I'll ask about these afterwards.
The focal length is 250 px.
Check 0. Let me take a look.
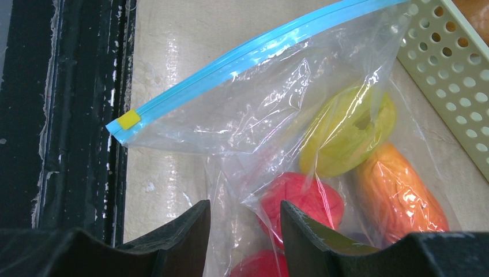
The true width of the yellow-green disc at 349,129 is 0.075 meters.
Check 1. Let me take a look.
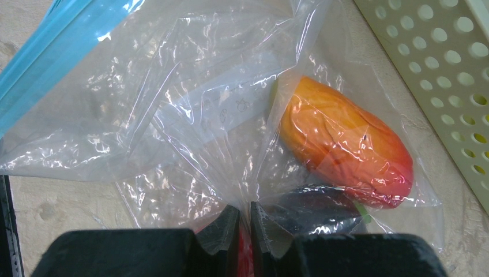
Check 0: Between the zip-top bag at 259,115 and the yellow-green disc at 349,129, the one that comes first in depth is the yellow-green disc.
